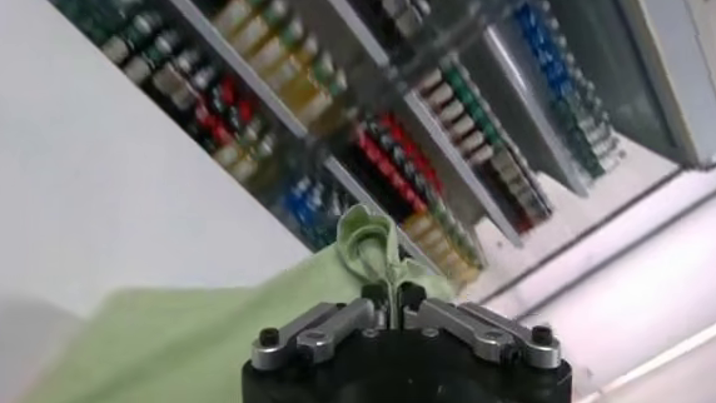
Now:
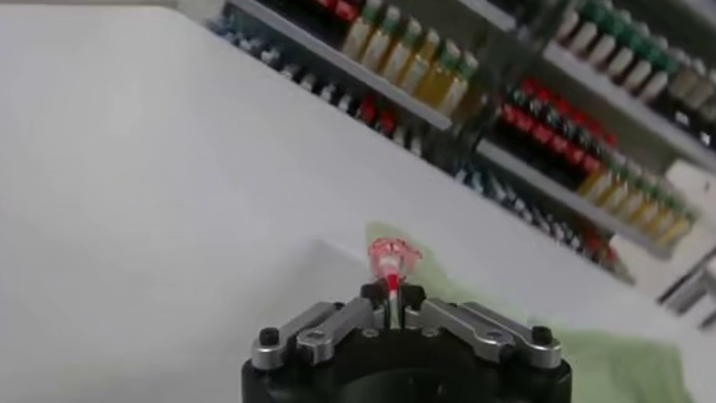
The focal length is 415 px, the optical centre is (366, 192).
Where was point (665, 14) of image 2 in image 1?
[505, 97]
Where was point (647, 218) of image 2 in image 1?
[450, 260]
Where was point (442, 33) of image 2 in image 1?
[321, 43]
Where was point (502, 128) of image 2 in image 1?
[352, 151]
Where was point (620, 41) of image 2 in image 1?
[466, 109]
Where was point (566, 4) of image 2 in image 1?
[434, 60]
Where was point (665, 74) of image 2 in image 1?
[491, 148]
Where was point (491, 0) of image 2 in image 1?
[373, 32]
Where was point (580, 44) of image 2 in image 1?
[436, 100]
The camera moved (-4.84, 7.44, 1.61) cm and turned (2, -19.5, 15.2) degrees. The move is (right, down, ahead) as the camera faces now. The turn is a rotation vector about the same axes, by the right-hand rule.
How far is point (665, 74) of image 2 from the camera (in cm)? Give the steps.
Same point in image 1: (491, 148)
Lens distortion: small
Without the rotation = (491, 148) rotated by (-2, 19.5, -15.2) degrees = (649, 99)
Shift in y = 99 − 74 = 25 px
Pixels from centre = 99 − 192 = -93 px
Depth = (focal length × move down − pixels from centre × move ahead) / shift = (415 × 7.44 − (-93) × 1.61) / 25 = (3087.6 − (-149.73)) / 25 = 3237.33 / 25 = 129.5 cm
